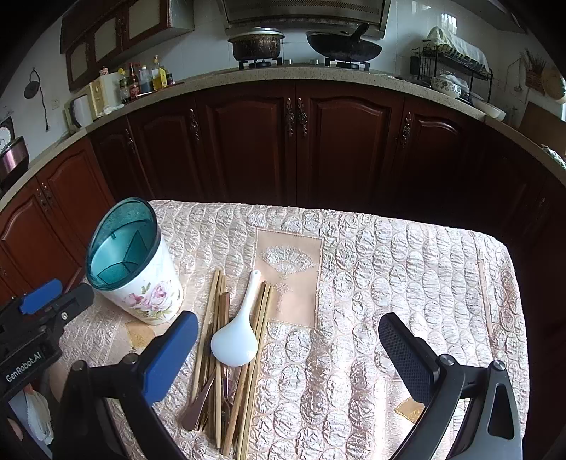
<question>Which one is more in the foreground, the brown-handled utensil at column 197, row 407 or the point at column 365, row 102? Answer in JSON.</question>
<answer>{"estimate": "brown-handled utensil at column 197, row 407"}</answer>
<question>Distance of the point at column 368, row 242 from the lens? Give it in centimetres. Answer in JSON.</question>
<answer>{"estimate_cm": 30.7}</answer>
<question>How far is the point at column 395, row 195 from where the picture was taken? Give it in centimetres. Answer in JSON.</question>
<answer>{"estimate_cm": 87.3}</answer>
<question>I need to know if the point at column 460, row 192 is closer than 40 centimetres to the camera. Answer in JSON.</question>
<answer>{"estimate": false}</answer>
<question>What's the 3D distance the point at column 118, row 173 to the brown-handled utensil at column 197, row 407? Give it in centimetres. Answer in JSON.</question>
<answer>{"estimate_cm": 132.0}</answer>
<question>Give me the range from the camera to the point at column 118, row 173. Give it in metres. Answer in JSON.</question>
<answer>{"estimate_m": 0.940}</answer>
